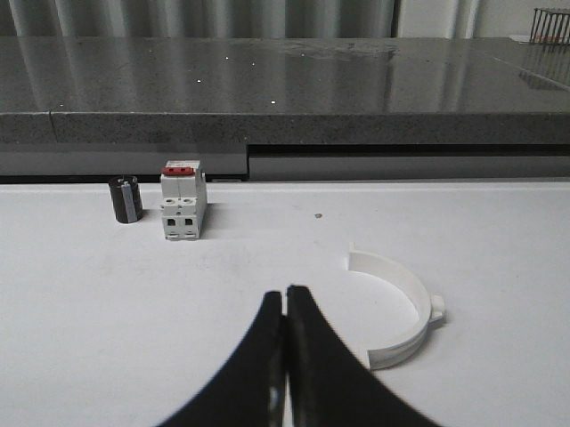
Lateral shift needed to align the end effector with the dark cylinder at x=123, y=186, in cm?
For the dark cylinder at x=123, y=186: 18 cm left.
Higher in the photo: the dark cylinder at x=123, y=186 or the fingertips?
The dark cylinder at x=123, y=186 is higher in the photo.
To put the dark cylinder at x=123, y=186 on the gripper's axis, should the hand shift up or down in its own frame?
Move the gripper down.
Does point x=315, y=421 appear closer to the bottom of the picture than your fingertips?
Yes.
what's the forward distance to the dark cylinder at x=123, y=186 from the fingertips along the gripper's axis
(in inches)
The dark cylinder at x=123, y=186: 14 in.
